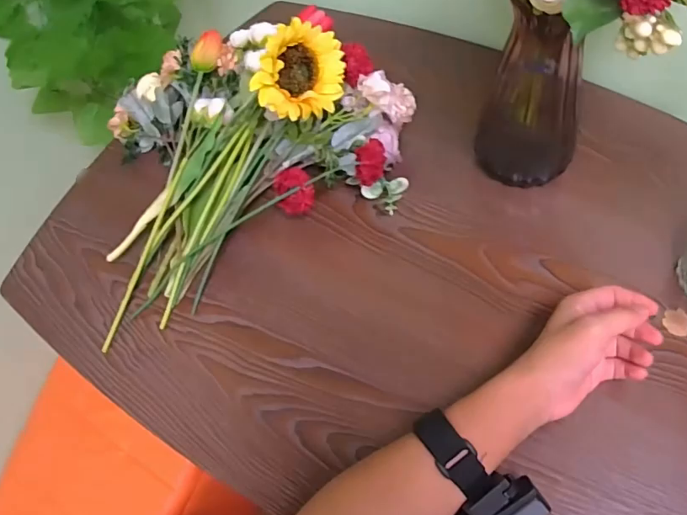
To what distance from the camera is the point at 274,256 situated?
489mm

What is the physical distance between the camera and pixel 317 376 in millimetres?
425

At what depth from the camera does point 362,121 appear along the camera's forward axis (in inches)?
19.37

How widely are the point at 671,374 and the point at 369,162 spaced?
0.325m

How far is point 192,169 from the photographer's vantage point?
0.510m

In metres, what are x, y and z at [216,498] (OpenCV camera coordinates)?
(-0.221, 0.357, 0.737)

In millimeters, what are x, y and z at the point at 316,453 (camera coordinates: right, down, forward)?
(-27, 150, 387)

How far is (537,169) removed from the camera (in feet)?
1.551

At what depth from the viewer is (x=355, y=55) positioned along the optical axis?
464mm

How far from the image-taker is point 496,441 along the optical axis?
31.3 cm

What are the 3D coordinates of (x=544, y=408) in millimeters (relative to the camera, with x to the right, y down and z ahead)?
(134, 103, 321)

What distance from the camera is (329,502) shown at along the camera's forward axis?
0.304 metres

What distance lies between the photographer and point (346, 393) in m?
0.410
